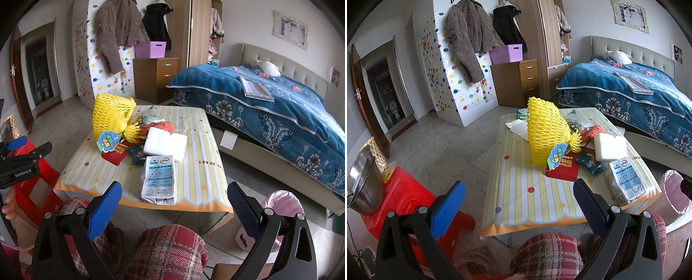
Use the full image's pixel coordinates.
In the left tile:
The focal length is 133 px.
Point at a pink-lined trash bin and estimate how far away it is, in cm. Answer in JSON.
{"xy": [280, 206], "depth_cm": 37.7}
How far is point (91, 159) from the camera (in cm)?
33.1
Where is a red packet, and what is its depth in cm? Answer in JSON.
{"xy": [114, 153], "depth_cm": 34.1}
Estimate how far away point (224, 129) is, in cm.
70.2
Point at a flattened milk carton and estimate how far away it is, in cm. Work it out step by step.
Location: (159, 178)
Edges: (143, 178), (175, 180)
Size in the image = sqrt((175 - 143)^2 + (180 - 178)^2) = 32 px
Real size ≈ 6.5 cm
Distance = focal length * real size / size in the image = 133 * 6.5 / 32 = 27.0 cm
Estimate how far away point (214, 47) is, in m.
1.840
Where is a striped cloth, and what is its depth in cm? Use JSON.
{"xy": [198, 172], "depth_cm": 31.9}
